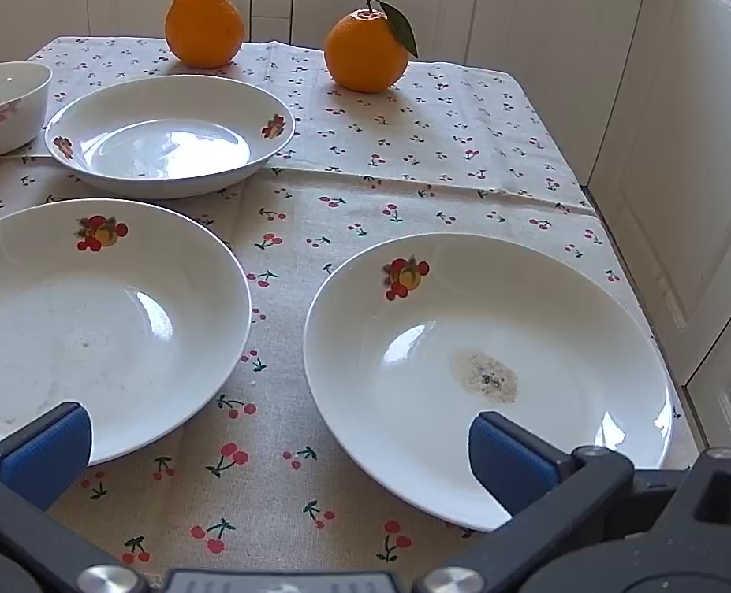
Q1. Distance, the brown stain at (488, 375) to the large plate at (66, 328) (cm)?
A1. 21.3 centimeters

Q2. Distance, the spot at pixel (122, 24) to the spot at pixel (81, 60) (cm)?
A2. 68.5 centimeters

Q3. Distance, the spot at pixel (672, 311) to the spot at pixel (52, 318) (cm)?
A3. 102.2 centimeters

